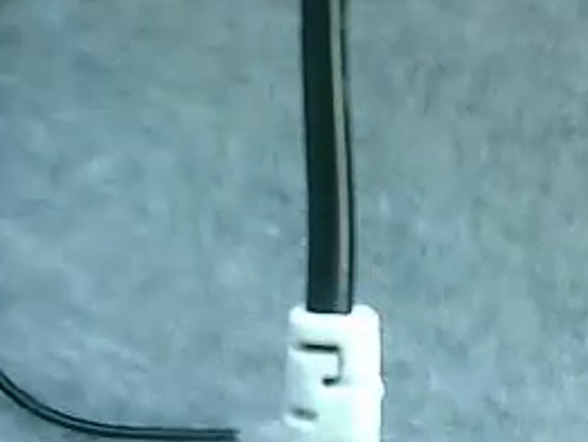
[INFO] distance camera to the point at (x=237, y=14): 32.2 cm
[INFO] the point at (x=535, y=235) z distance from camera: 31.5 cm
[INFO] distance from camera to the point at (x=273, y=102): 31.6 cm
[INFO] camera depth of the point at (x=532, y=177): 32.0 cm
